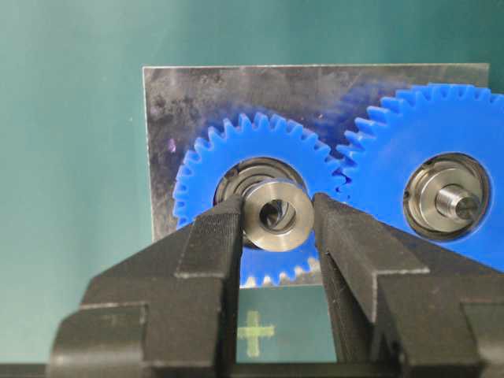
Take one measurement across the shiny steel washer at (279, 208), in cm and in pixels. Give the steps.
Physical span ~ 2.3 cm
Edges: (279, 179), (279, 251)
Span in the image = 251 - 179 = 72 px
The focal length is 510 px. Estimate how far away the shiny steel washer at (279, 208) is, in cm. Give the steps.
Depth = focal length * physical span / span in the image = 510 * 2.3 / 72 = 16.3 cm
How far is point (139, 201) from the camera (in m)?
0.246
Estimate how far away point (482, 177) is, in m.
0.192
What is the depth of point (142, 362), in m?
0.078
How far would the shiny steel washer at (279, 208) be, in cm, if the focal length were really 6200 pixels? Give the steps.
Depth = focal length * physical span / span in the image = 6200 * 2.3 / 72 = 198.1 cm
